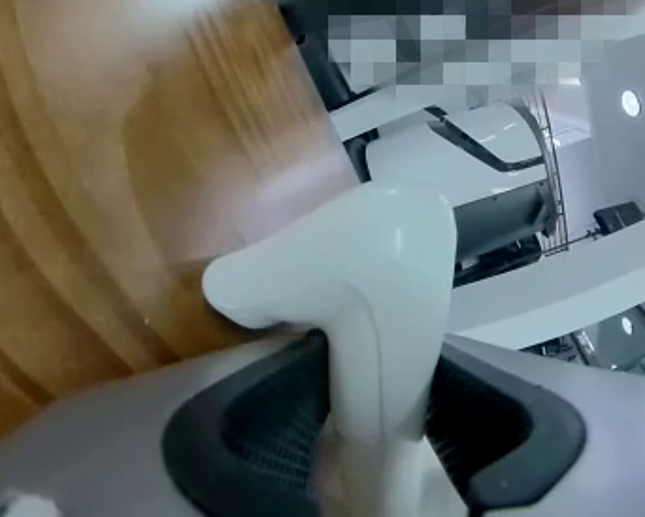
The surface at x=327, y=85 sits 135.8 centimetres from the camera.
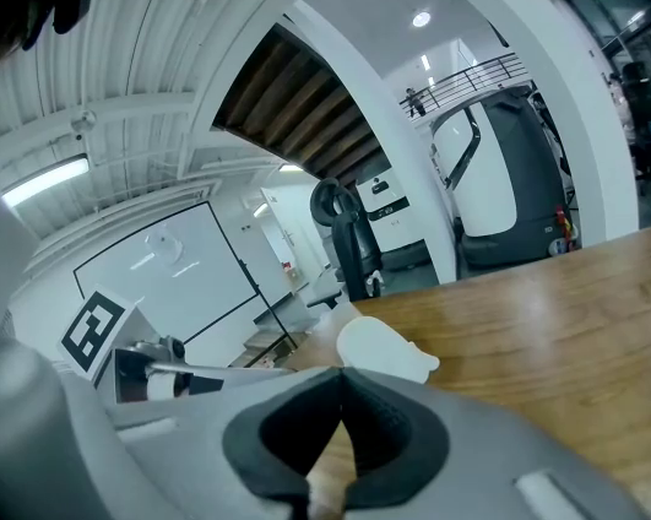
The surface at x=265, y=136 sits 206.0 centimetres from the camera.
